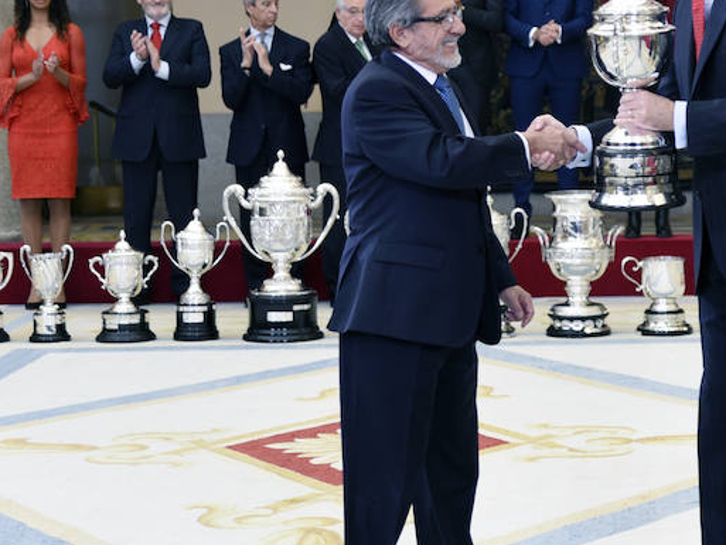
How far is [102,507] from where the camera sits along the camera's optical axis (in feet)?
16.9

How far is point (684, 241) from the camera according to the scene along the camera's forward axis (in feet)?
30.6

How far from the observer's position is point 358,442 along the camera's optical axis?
3.73m

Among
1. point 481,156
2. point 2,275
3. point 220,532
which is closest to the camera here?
point 481,156

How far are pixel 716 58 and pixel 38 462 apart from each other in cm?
302

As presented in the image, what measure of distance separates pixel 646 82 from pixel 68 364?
175 inches

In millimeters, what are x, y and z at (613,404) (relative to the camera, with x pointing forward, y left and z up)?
(6446, -956, -503)

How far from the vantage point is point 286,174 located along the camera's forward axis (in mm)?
8248

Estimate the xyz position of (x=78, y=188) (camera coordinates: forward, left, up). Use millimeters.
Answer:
(14128, 2333, 686)

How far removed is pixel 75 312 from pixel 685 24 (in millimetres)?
6173

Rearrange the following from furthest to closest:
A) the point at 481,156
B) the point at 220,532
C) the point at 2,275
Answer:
the point at 2,275 → the point at 220,532 → the point at 481,156

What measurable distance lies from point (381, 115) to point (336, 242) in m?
5.28

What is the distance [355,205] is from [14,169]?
19.2 ft

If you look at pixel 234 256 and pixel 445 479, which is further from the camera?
pixel 234 256

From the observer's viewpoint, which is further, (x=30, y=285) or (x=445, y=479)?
(x=30, y=285)

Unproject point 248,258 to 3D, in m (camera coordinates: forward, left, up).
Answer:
(9.23, 0.62, 0.08)

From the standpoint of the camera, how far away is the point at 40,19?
9183mm

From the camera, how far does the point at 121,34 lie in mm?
9062

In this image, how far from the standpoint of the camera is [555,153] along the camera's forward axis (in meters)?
3.80

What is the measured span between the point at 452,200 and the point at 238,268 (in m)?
5.96

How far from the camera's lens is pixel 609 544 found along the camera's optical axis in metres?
4.56

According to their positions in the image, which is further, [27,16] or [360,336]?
[27,16]

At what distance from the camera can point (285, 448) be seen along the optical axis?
5843mm
